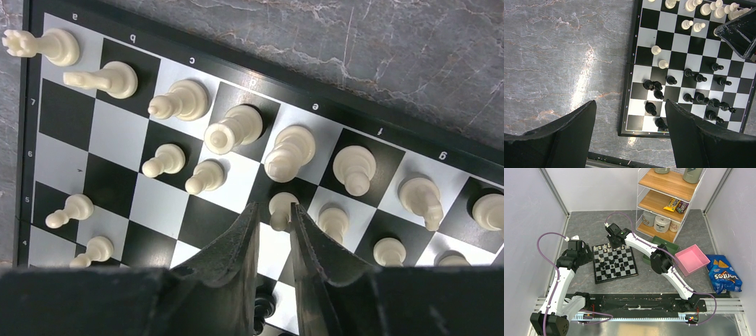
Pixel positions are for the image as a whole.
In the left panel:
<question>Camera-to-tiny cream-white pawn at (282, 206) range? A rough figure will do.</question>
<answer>It's roughly 6 in from the lens.</answer>
